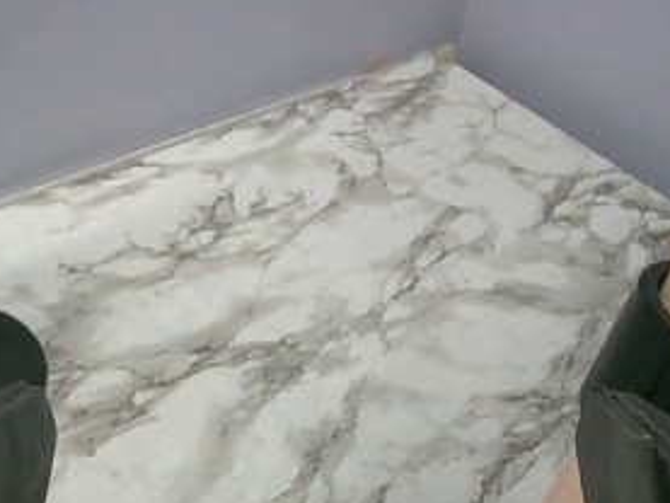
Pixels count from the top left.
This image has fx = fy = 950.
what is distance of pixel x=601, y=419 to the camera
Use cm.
14.0 centimetres from the camera.
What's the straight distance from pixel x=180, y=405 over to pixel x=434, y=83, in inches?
roughly 18.0 inches
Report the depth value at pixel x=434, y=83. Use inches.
It's 35.8 inches away.
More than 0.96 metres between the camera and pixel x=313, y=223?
no
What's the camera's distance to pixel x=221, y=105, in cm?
I'd estimate 81.2 centimetres.
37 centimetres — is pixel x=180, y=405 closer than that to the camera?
no
